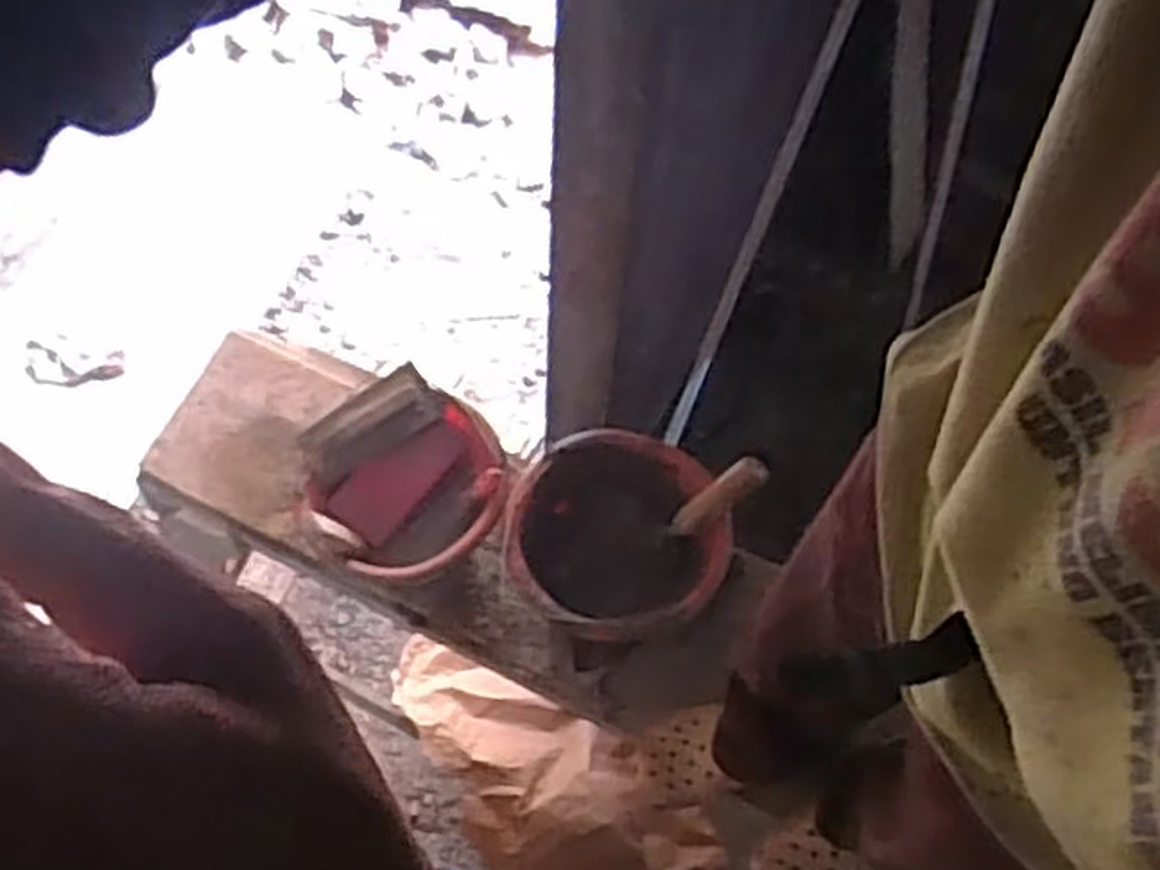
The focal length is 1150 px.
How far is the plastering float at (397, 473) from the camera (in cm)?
130.8
